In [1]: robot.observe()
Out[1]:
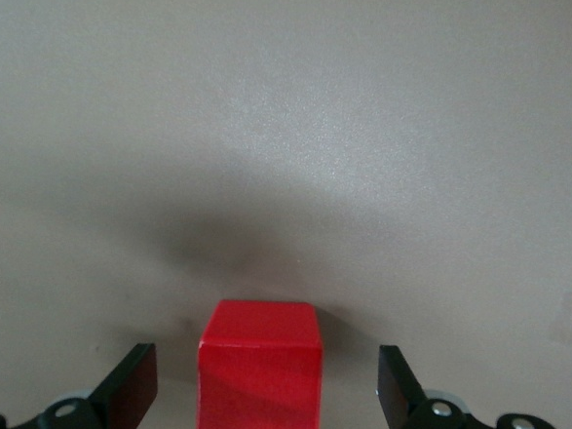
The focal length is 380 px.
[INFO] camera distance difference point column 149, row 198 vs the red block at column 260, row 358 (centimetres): 4.1
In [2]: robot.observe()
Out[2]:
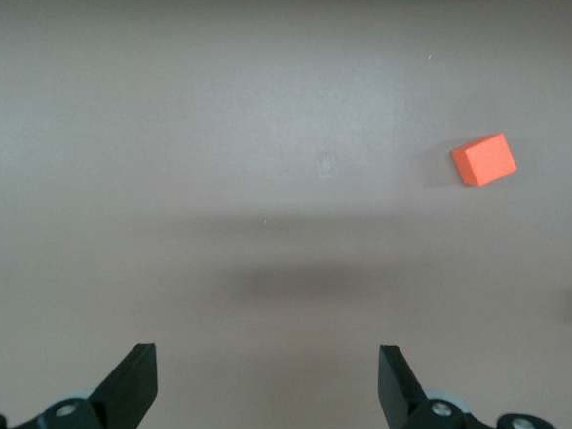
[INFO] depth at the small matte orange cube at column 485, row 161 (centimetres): 45.1
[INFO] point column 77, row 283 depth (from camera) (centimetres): 56.0
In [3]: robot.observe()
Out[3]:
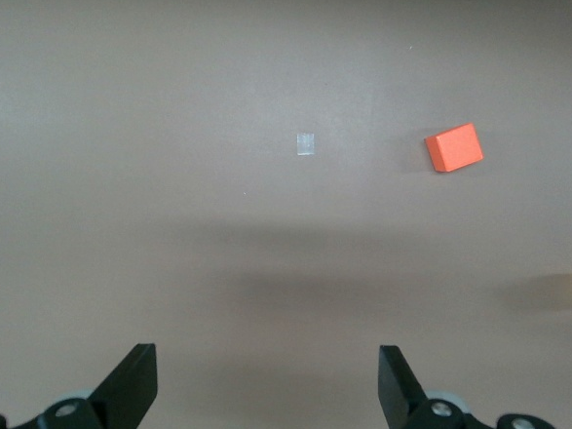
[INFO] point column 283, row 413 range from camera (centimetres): 59.1
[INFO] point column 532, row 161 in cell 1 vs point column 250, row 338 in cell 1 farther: point column 532, row 161 in cell 1
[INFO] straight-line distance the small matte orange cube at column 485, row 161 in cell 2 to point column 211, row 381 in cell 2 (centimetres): 48.6
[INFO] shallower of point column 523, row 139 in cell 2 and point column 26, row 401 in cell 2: point column 523, row 139 in cell 2
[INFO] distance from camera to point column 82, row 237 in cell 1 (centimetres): 18.9
